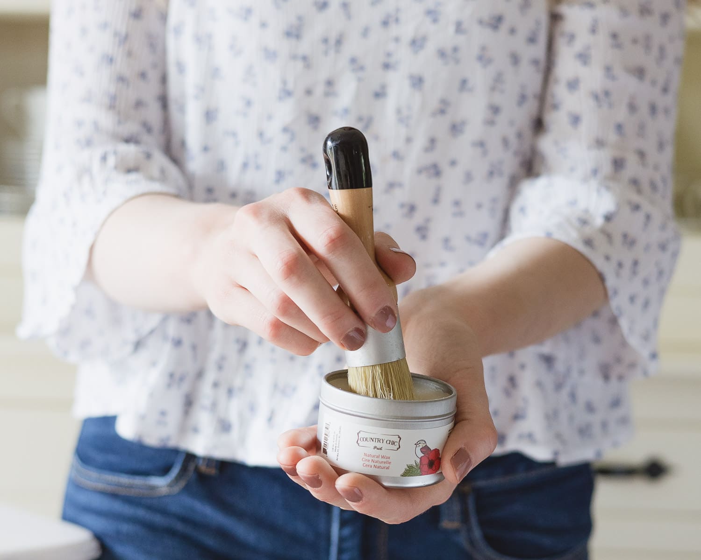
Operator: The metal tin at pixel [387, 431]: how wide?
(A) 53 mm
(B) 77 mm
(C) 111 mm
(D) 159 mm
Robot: B
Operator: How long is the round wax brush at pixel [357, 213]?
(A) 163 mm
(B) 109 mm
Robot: A
